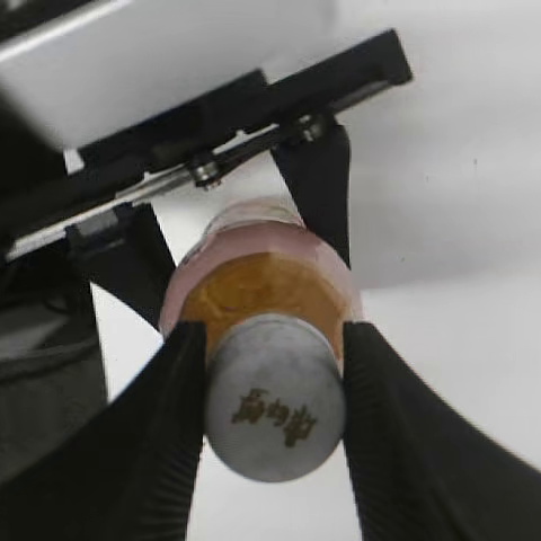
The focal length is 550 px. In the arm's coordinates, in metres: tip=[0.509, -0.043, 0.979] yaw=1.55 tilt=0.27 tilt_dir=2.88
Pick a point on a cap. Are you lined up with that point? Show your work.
Cap: pixel (274, 395)
Going straight down, the gripper lands at: (276, 365)
Error right in the image ≈ -0.002 m
Error up in the image ≈ 0.001 m
Image right, in the arm's axes = (cos(yaw), sin(yaw)) = (cos(1.55), sin(1.55)) = (0.021, 1.000)
Image up, in the arm's axes = (-sin(yaw), cos(yaw)) = (-1.000, 0.021)
Move = error right · image right + error up · image up = -0.002 · (0.021, 1.000) + 0.001 · (-1.000, 0.021) = (-0.001, -0.002) m
Target = tip + move = (0.509, -0.043) + (-0.001, -0.002) = (0.508, -0.045) m
Length of the move = √((-0.001)² + (-0.002)²) = 0.002 m
Lined up (within 0.02 m)? 0.002 < 0.02, so yes
